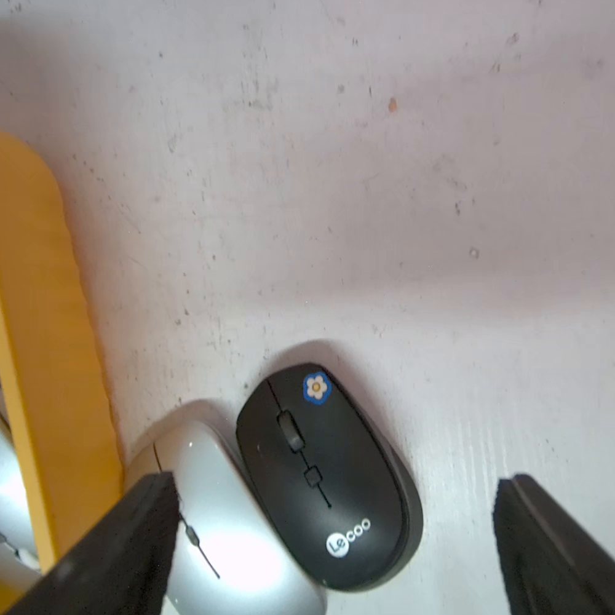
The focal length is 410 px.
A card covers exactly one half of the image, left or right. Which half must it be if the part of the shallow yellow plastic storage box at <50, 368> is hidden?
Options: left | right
left
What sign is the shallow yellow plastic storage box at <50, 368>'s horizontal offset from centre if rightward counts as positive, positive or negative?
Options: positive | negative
negative
